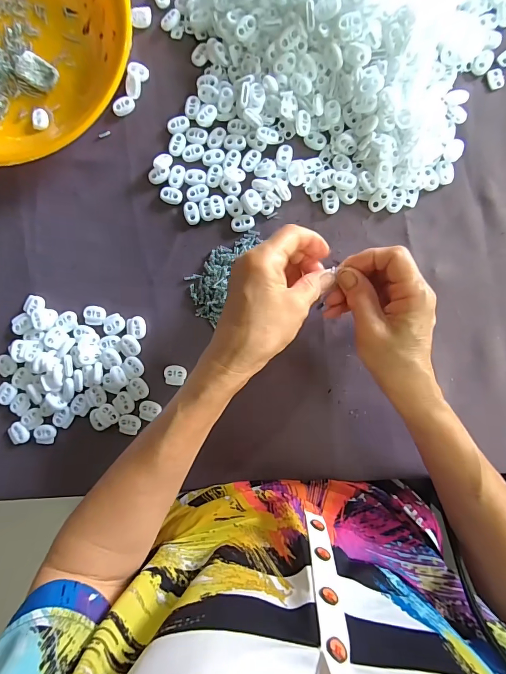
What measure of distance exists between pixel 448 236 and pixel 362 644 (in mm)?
323

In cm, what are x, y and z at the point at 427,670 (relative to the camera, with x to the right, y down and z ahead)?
(9.1, 17.4, 18.5)

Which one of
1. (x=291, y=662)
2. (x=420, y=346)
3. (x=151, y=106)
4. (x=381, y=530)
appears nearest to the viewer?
(x=291, y=662)

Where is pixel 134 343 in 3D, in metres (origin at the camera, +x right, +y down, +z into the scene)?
(-0.118, 0.007, 0.351)

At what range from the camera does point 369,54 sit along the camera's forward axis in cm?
31.3

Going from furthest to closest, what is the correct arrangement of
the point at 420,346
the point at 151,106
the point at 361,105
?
the point at 151,106, the point at 361,105, the point at 420,346

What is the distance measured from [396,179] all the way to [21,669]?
1.413 feet

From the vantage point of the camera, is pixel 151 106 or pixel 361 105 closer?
pixel 361 105

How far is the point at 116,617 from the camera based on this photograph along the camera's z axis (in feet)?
0.722

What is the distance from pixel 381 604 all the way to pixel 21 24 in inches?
24.28

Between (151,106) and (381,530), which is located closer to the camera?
(381,530)

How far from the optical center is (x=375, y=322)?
0.259 meters

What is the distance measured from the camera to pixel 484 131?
1.087 feet

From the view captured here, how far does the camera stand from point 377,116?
1.055 feet

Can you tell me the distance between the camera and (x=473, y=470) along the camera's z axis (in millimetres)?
261

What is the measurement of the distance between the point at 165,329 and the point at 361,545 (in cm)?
25.5

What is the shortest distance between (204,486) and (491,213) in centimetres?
37.8

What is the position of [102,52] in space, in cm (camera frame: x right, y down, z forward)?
(-15.2, -28.8, 35.7)

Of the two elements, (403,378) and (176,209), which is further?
(176,209)

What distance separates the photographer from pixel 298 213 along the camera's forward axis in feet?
1.136

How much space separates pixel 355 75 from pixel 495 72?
14.0 centimetres

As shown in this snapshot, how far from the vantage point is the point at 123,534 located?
0.849ft

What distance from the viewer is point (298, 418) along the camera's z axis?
338 mm
